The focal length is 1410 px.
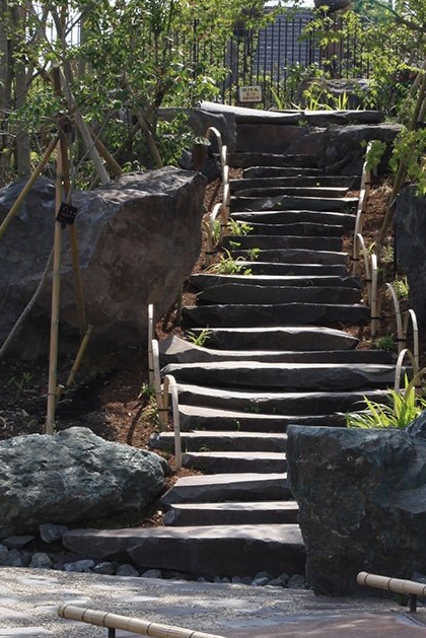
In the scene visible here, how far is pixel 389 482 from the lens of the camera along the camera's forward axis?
314 inches

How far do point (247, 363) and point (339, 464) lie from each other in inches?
174

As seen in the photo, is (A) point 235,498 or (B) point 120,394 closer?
(A) point 235,498

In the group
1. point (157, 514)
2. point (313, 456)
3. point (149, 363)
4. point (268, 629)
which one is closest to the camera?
point (268, 629)

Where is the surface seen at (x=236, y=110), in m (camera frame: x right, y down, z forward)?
(0.32, -2.76, 19.05)

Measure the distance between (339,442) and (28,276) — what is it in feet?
18.1

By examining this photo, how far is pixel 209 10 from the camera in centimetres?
1406

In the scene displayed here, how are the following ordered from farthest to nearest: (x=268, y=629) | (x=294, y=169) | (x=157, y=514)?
(x=294, y=169), (x=157, y=514), (x=268, y=629)

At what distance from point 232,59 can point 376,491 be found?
1789 centimetres

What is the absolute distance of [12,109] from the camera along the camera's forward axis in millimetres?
14988

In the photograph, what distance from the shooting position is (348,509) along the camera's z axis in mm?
7969

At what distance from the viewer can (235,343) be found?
13006 mm

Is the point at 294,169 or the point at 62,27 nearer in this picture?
the point at 62,27

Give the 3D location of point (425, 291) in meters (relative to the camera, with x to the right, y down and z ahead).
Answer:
(2.00, -0.26, 13.23)

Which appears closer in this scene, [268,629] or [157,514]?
[268,629]

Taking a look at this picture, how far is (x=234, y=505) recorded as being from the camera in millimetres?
9808

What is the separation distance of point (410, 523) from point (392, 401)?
3.80 m

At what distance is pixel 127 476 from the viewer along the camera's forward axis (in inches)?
391

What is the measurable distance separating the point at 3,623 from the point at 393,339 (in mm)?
6319

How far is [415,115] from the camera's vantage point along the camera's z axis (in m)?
14.5

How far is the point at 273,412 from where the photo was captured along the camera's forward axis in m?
11.7

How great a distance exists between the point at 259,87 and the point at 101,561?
13.4m

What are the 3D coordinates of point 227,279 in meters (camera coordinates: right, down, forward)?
(0.15, -0.39, 13.98)
